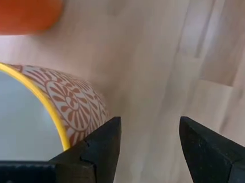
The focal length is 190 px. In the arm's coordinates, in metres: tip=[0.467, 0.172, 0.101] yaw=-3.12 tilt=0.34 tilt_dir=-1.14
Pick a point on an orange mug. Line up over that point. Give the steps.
Orange mug: at (3, 9)
Where the gripper would land: (156, 111)
Gap right in the picture ~ -0.088 m
Gap up in the picture ~ 0.069 m
Picture right, in the arm's axes = (cos(yaw), sin(yaw)) = (cos(-3.12), sin(-3.12)) = (-1.000, -0.022)
Picture up, in the arm's axes = (-sin(yaw), cos(yaw)) = (0.022, -1.000)
Move = gap right * picture right + gap up * picture up = -0.088 * (-1.000, -0.022) + 0.069 * (0.022, -1.000) = (0.090, -0.067) m
Goal = tip + move = (0.467, 0.172) + (0.090, -0.067) = (0.557, 0.105) m
Length of the move = sqrt(0.090**2 + (-0.067)**2) = 0.112 m
Lined up already (within 0.02 m)? 0.112 >= 0.02, so no
